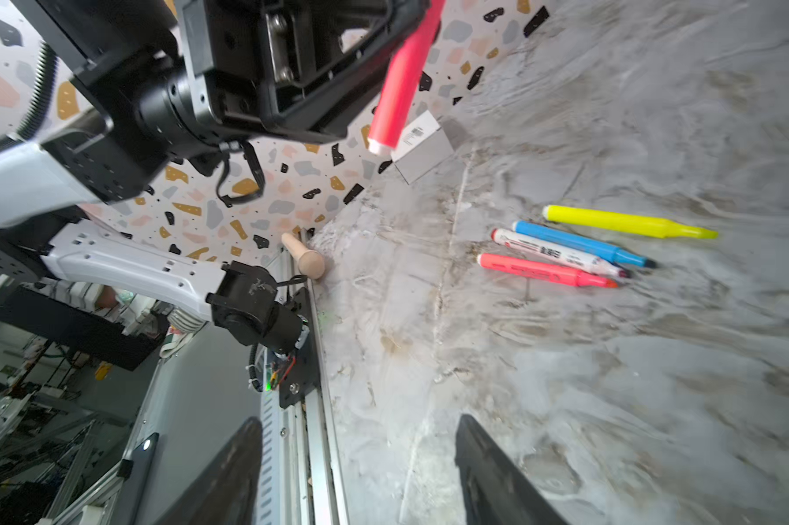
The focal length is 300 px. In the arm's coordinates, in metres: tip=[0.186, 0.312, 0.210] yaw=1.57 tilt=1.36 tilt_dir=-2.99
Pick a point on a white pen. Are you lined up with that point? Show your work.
White pen: pixel (561, 254)
Where the gripper would land if lowered vertically: below the picture
Gap right in the picture ≈ 0.106 m
Gap up in the picture ≈ 0.174 m
Picture right, in the arm's axes = (cos(yaw), sin(yaw)) = (cos(1.57), sin(1.57)) = (0.001, 1.000)
Picture up, in the arm's axes = (-sin(yaw), cos(yaw)) = (-1.000, 0.001)
Move = gap right × picture right + gap up × picture up = 0.106 × (0.001, 1.000) + 0.174 × (-1.000, 0.001) = (-0.174, 0.106) m
Target = tip + move = (0.186, 0.312) + (-0.174, 0.106) = (0.012, 0.418) m
Length of the move = √((-0.174)² + 0.106²) = 0.204 m
Lined up (within 0.02 m)? 0.204 ≥ 0.02, so no
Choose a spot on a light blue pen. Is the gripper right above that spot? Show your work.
Light blue pen: pixel (605, 250)
Where the gripper would land if lowered vertically: below the picture
Gap right in the picture ≈ 0.134 m
Gap up in the picture ≈ 0.161 m
Picture right, in the arm's axes = (cos(yaw), sin(yaw)) = (cos(1.57), sin(1.57)) = (0.001, 1.000)
Picture up, in the arm's axes = (-sin(yaw), cos(yaw)) = (-1.000, 0.001)
Move = gap right × picture right + gap up × picture up = 0.134 × (0.001, 1.000) + 0.161 × (-1.000, 0.001) = (-0.161, 0.134) m
Target = tip + move = (0.186, 0.312) + (-0.161, 0.134) = (0.025, 0.446) m
Length of the move = √((-0.161)² + 0.134²) = 0.209 m
Lined up (within 0.02 m)? 0.209 ≥ 0.02, so no
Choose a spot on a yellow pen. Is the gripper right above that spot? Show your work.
Yellow pen: pixel (649, 226)
Where the gripper would land if lowered vertically: below the picture
Gap right in the picture ≈ 0.169 m
Gap up in the picture ≈ 0.166 m
Picture right, in the arm's axes = (cos(yaw), sin(yaw)) = (cos(1.57), sin(1.57)) = (0.001, 1.000)
Picture up, in the arm's axes = (-sin(yaw), cos(yaw)) = (-1.000, 0.001)
Move = gap right × picture right + gap up × picture up = 0.169 × (0.001, 1.000) + 0.166 × (-1.000, 0.001) = (-0.166, 0.169) m
Target = tip + move = (0.186, 0.312) + (-0.166, 0.169) = (0.020, 0.481) m
Length of the move = √((-0.166)² + 0.169²) = 0.237 m
Lined up (within 0.02 m)? 0.237 ≥ 0.02, so no
